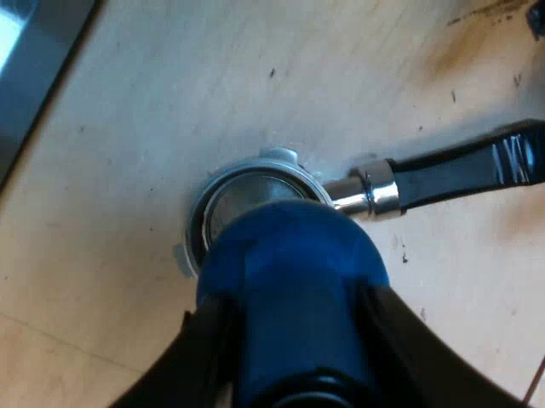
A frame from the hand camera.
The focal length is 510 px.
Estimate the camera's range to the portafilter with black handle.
About 22.2 cm

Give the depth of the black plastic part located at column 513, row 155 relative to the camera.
About 22.2 cm

